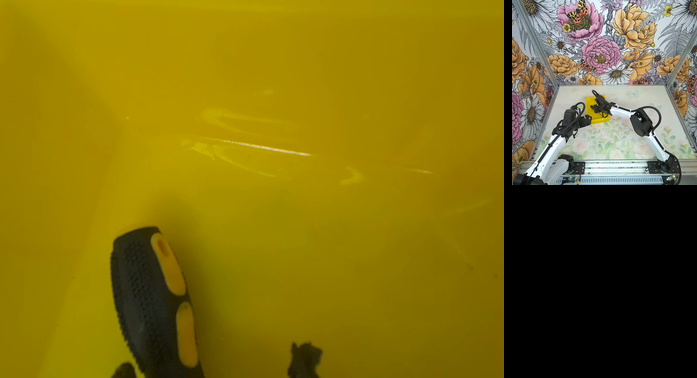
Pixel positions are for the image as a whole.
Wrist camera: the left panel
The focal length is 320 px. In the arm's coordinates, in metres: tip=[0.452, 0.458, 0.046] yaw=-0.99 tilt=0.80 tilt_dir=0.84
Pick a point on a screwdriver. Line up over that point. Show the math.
Screwdriver: at (156, 314)
Where the gripper would land: (227, 361)
Gap right in the picture ≈ -0.018 m
Gap up in the picture ≈ 0.016 m
Picture right, in the arm's axes = (cos(yaw), sin(yaw)) = (cos(-0.99), sin(-0.99)) = (0.549, -0.836)
Picture up, in the arm's axes = (-sin(yaw), cos(yaw)) = (0.836, 0.549)
Move = gap right × picture right + gap up × picture up = -0.018 × (0.549, -0.836) + 0.016 × (0.836, 0.549) = (0.003, 0.024) m
Goal = tip + move = (0.452, 0.458) + (0.003, 0.024) = (0.455, 0.482) m
Distance to move = √(0.003² + 0.024²) = 0.024 m
Already lined up (within 0.02 m)? 0.024 ≥ 0.02, so no
